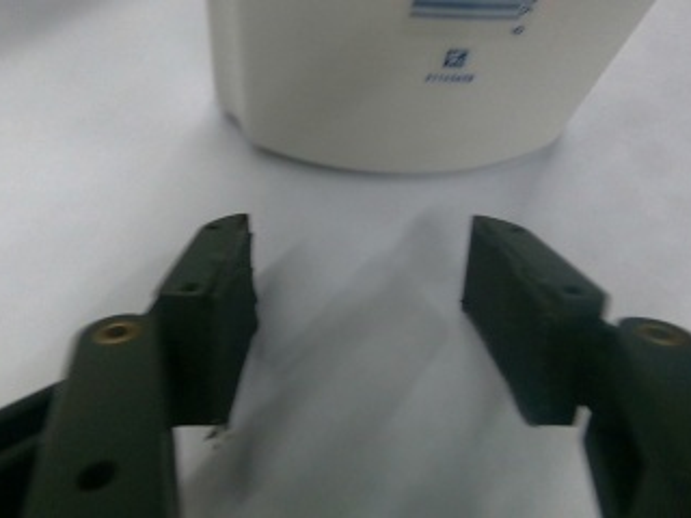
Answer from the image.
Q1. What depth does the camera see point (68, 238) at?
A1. Depth: 11.7cm.

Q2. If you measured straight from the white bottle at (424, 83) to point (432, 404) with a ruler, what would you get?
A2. Best guess: 7.2cm.

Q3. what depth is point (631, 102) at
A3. Maybe 15.2cm.

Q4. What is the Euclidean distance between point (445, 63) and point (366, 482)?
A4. They're about 8.9cm apart.

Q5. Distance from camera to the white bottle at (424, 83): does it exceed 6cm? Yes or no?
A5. yes

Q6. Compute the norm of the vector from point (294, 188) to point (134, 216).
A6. Roughly 4.3cm.

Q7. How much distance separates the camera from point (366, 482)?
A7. It's 10.1cm away.

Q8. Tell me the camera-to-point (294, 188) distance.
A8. The camera is 12.9cm from point (294, 188).

